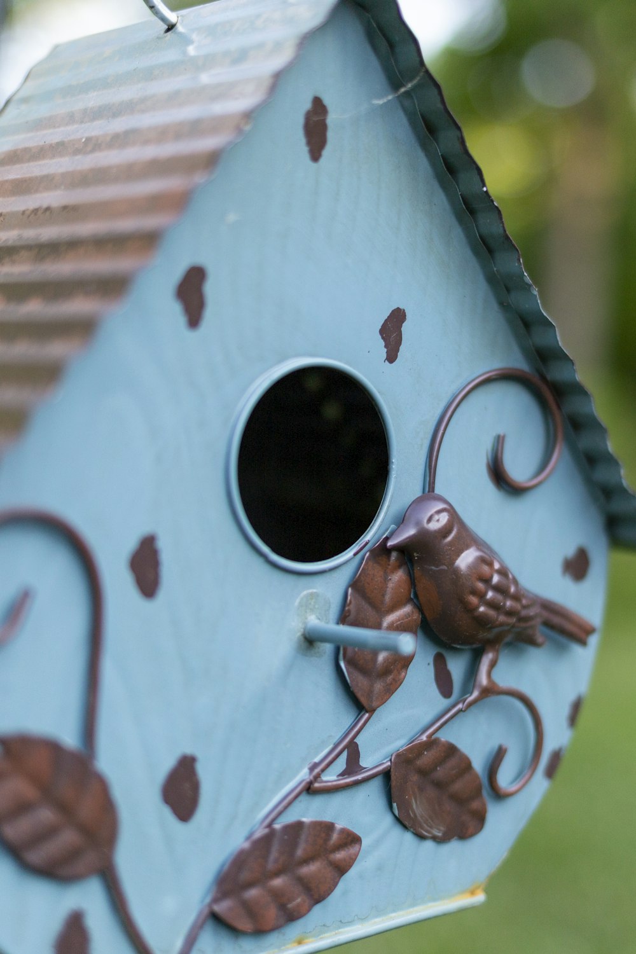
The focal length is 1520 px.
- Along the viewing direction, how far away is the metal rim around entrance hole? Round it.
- 30 centimetres
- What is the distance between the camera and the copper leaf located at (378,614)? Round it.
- 32 centimetres
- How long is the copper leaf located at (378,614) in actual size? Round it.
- 4 centimetres
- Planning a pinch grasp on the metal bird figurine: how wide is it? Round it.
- 2 centimetres
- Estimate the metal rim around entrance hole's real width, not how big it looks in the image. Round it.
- 4 centimetres
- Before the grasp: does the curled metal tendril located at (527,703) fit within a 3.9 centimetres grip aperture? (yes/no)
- yes
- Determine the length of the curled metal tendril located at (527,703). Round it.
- 3 centimetres
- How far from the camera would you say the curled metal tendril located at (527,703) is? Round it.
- 36 centimetres
